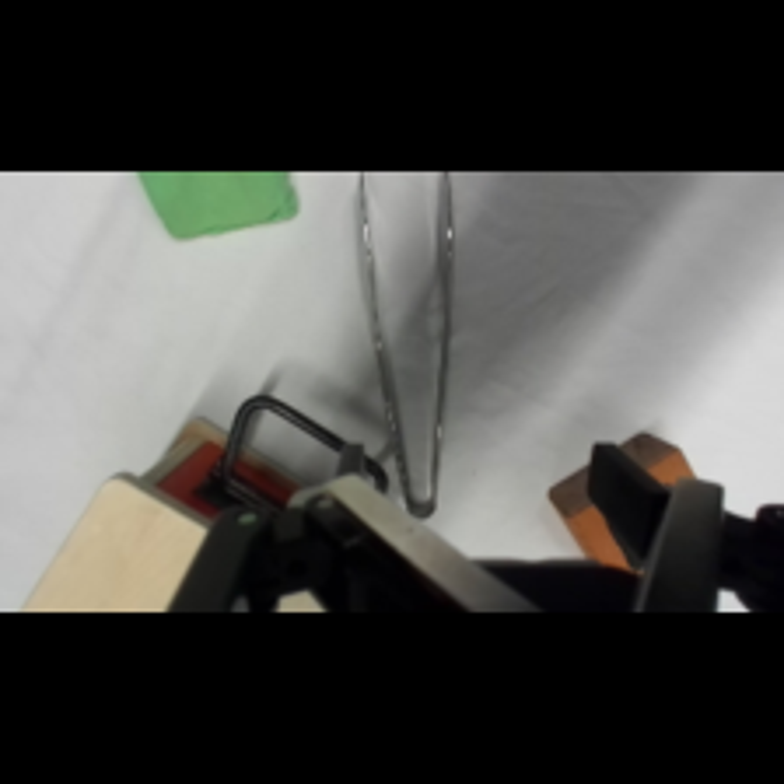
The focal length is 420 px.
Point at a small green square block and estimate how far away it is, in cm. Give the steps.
Position in the image: (218, 201)
Endpoints: (152, 206), (295, 206)
Span in the image = 295 - 152 = 143 px
Real span ≈ 8.8 cm
Depth = focal length · real span / span in the image = 420 · 8.8 / 143 = 25.8 cm
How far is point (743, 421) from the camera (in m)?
0.333
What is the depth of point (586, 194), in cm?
29.1
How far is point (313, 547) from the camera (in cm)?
10.2
